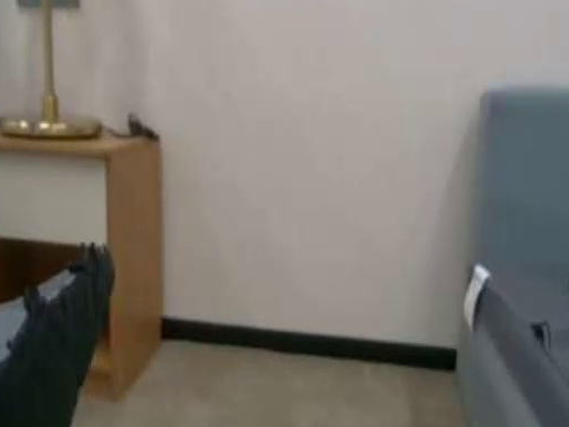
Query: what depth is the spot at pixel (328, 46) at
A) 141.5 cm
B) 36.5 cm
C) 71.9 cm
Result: A) 141.5 cm
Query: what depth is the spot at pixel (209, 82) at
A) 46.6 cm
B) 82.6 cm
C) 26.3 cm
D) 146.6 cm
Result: D) 146.6 cm
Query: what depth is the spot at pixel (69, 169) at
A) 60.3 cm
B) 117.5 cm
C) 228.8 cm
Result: B) 117.5 cm
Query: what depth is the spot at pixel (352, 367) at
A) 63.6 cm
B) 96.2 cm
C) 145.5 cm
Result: C) 145.5 cm
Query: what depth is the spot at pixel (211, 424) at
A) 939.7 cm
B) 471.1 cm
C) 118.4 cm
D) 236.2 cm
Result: C) 118.4 cm
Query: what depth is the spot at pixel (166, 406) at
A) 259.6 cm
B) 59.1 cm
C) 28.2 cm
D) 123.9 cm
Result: D) 123.9 cm
